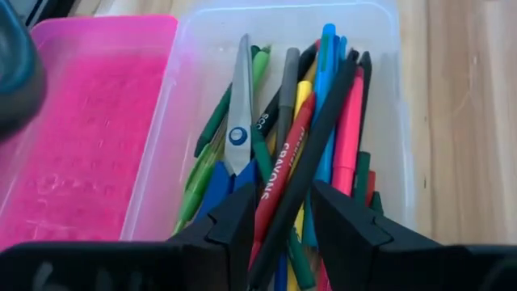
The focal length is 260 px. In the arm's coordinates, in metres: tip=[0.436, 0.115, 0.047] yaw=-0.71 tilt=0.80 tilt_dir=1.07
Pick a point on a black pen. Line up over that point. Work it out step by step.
Black pen: at (331, 121)
Where the gripper would land: (288, 201)
Offset right in the image ≈ 0.024 m
Offset up in the image ≈ 0.041 m
Image right, in the arm's axes = (cos(yaw), sin(yaw)) = (cos(-0.71), sin(-0.71)) = (0.758, -0.652)
Image up, in the arm's axes = (-sin(yaw), cos(yaw)) = (0.652, 0.758)
Move = offset right × image right + offset up × image up = 0.024 × (0.758, -0.652) + 0.041 × (0.652, 0.758) = (0.045, 0.015) m
New position = tip + move = (0.436, 0.115) + (0.045, 0.015) = (0.481, 0.130) m
Length of the move = √(0.045² + 0.015²) = 0.047 m
Lined up already (within 0.02 m)? 0.047 ≥ 0.02, so no
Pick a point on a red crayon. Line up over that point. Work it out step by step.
Red crayon: at (278, 175)
Where the gripper would land: (288, 201)
Offset right in the image ≈ -0.005 m
Offset up in the image ≈ 0.013 m
Image right, in the arm's axes = (cos(yaw), sin(yaw)) = (cos(-0.71), sin(-0.71)) = (0.758, -0.652)
Image up, in the arm's axes = (-sin(yaw), cos(yaw)) = (0.652, 0.758)
Move = offset right × image right + offset up × image up = -0.005 × (0.758, -0.652) + 0.013 × (0.652, 0.758) = (0.005, 0.013) m
New position = tip + move = (0.436, 0.115) + (0.005, 0.013) = (0.441, 0.128) m
Length of the move = √(0.005² + 0.013²) = 0.014 m
Lined up already (within 0.02 m)? 0.014 < 0.02, so yes
